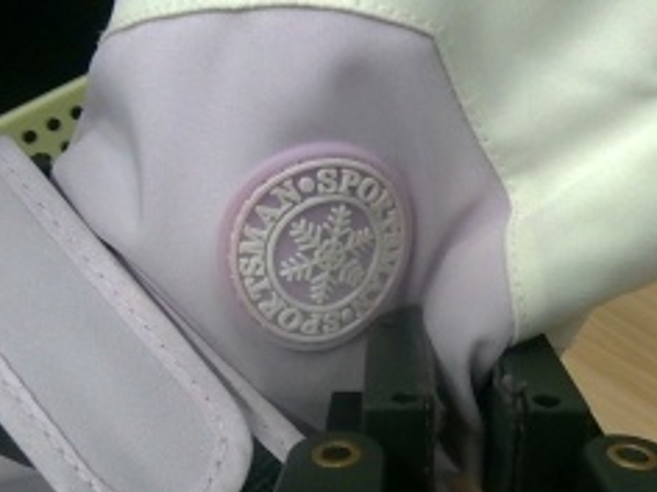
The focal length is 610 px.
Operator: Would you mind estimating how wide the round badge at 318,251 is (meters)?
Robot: Around 0.025m
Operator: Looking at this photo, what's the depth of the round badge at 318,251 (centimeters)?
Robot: Around 8.4cm
